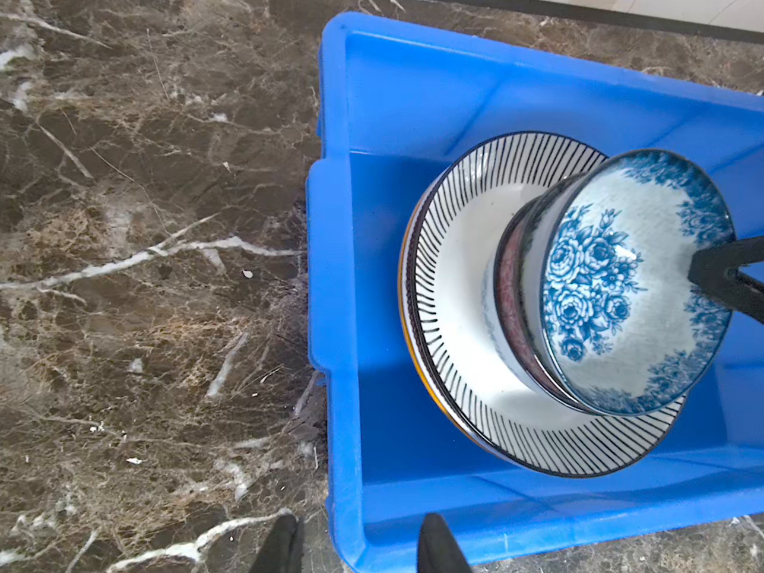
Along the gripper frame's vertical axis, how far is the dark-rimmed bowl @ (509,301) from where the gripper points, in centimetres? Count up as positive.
0.5
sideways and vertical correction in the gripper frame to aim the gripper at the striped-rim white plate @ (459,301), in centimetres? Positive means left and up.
-6.7, -2.2
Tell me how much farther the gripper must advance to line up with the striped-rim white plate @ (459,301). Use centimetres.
16.9
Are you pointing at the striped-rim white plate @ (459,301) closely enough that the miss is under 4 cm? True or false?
false
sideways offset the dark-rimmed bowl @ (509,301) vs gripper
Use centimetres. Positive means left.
-7.5
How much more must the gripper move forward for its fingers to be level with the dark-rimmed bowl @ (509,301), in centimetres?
11.4
